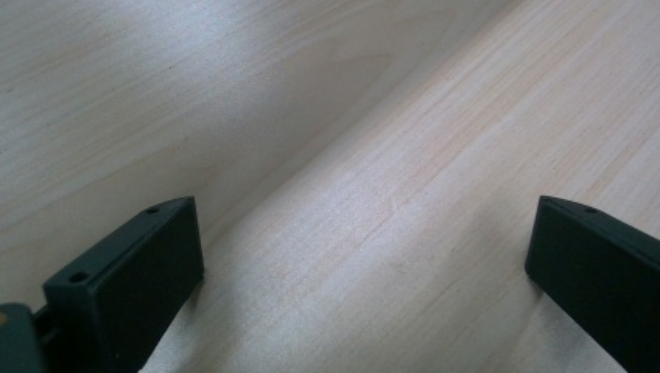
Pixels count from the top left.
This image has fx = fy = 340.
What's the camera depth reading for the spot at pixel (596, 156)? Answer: The spot at pixel (596, 156) appears at a camera distance of 13.6 cm.
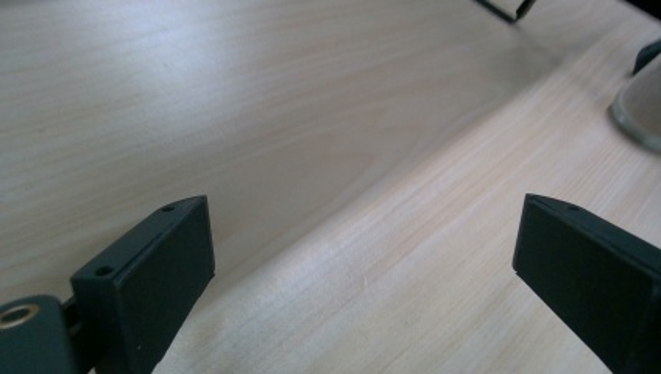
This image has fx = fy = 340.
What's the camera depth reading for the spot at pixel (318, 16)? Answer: The spot at pixel (318, 16) appears at a camera distance of 21.1 cm.
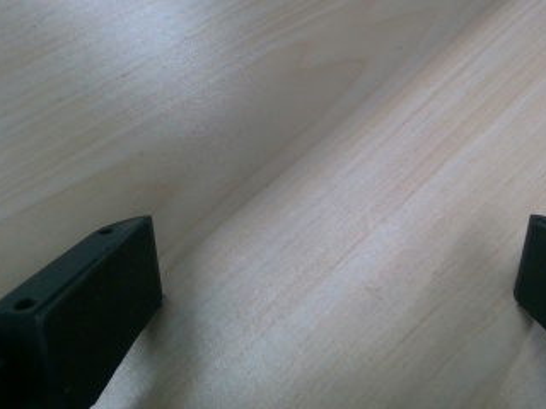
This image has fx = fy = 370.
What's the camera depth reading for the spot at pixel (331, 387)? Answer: The spot at pixel (331, 387) appears at a camera distance of 10.9 cm.
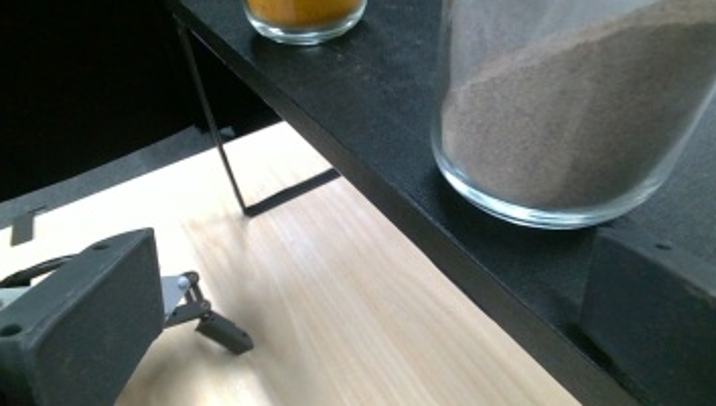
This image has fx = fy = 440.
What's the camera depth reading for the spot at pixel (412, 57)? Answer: The spot at pixel (412, 57) appears at a camera distance of 18.0 cm.
